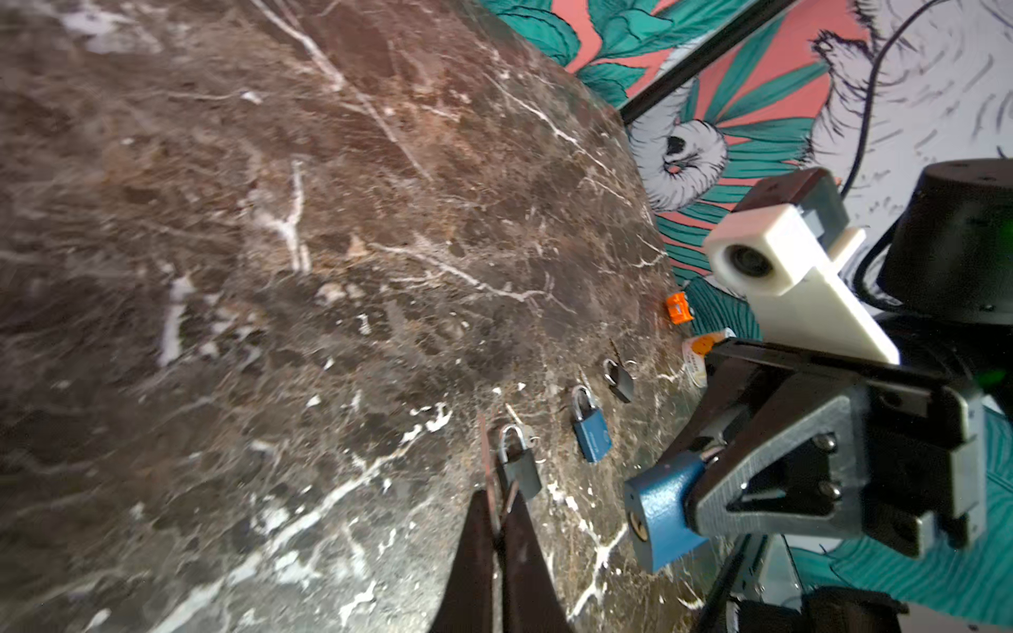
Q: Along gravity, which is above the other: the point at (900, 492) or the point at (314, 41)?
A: point at (900, 492)
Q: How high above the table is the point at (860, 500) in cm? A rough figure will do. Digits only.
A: 18
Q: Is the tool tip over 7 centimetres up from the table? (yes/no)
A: yes
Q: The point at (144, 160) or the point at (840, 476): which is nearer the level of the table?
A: point at (144, 160)
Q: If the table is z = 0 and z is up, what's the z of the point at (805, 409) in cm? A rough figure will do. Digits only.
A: 18
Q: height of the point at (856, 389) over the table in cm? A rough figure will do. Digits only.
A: 20
